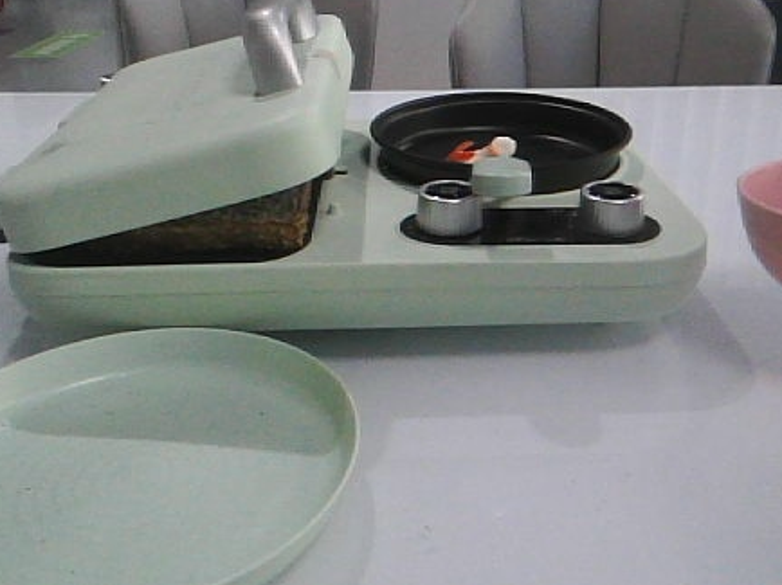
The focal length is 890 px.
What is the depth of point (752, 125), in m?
0.870
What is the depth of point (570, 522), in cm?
34.7
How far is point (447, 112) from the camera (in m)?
0.634
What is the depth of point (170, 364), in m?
0.433
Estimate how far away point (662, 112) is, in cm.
90.1
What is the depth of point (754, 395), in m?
0.427
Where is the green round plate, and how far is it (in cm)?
(128, 486), 35.3 cm
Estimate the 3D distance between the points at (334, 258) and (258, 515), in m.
0.137
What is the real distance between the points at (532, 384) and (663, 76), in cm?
105.8
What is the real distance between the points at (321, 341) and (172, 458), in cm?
12.7
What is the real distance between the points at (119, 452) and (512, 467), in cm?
16.7
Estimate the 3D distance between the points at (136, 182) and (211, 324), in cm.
7.8
